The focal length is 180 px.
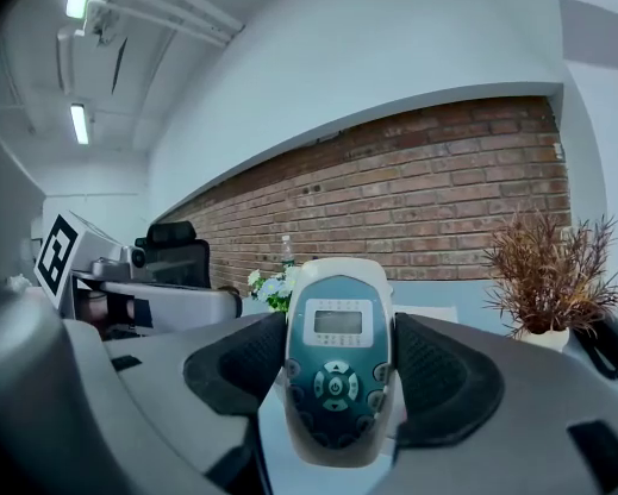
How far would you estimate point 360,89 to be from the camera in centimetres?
50.9

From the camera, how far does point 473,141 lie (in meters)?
0.411

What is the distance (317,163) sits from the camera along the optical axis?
82.8 cm

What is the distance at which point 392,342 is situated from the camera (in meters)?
0.082

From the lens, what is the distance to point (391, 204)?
65.2 centimetres

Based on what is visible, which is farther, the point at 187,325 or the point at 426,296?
the point at 426,296

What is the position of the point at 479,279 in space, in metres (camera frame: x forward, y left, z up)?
(0.487, -0.616, -0.136)

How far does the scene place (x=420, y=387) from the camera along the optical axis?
5.8 centimetres

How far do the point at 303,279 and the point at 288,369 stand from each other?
49 mm

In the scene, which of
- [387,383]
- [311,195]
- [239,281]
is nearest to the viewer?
[387,383]

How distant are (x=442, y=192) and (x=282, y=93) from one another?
892 mm

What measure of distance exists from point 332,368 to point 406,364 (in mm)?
36

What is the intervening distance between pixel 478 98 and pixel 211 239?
207.3 centimetres

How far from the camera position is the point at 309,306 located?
96mm

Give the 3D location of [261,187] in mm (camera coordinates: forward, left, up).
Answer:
(1103, 310, 375)

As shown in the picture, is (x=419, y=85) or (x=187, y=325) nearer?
(x=187, y=325)

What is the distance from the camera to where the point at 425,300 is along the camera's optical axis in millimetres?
484

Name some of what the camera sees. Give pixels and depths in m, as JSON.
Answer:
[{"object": "remote control", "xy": [337, 359], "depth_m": 0.082}]
